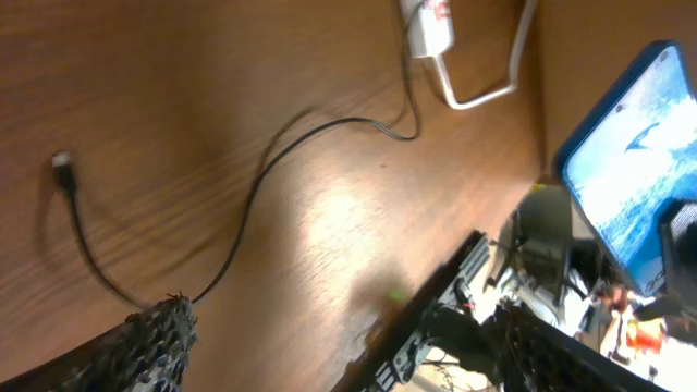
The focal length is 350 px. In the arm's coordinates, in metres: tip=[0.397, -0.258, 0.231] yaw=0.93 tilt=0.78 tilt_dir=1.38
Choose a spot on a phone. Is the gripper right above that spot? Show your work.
Phone: at (625, 164)
Spot straight below the gripper: (141, 205)
Gap right in the image ≈ 0.156 m
Gap up in the image ≈ 0.039 m
Image right, in the arm's axes = (cos(yaw), sin(yaw)) = (cos(0.93), sin(0.93)) = (0.598, 0.802)
Image up, in the arm's axes = (-sin(yaw), cos(yaw)) = (-0.802, 0.598)
Move = gap right × image right + gap up × image up = 0.156 × (0.598, 0.802) + 0.039 × (-0.802, 0.598) = (0.062, 0.148) m
Target = tip + move = (0.397, -0.258) + (0.062, 0.148) = (0.459, -0.110) m
Length of the move = √(0.062² + 0.148²) = 0.160 m
Lined up (within 0.02 m)? 0.160 ≥ 0.02, so no
